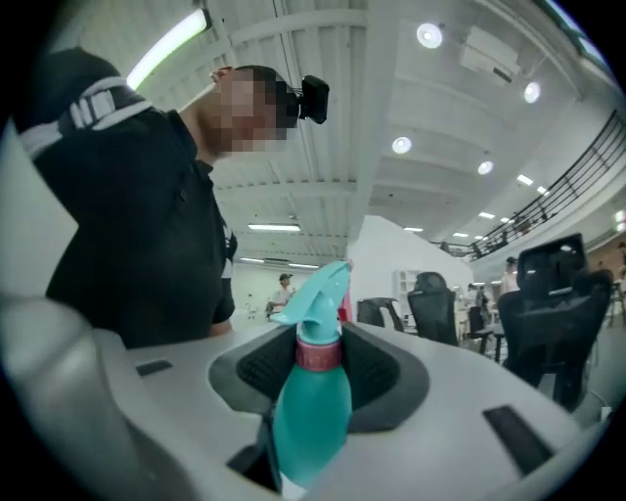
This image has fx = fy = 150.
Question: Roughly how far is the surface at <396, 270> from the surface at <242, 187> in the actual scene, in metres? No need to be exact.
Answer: 3.9 m

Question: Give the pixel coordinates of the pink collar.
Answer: <320, 351>

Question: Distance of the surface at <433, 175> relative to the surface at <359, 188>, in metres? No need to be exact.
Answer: 3.7 m

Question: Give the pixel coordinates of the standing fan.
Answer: No standing fan in this image

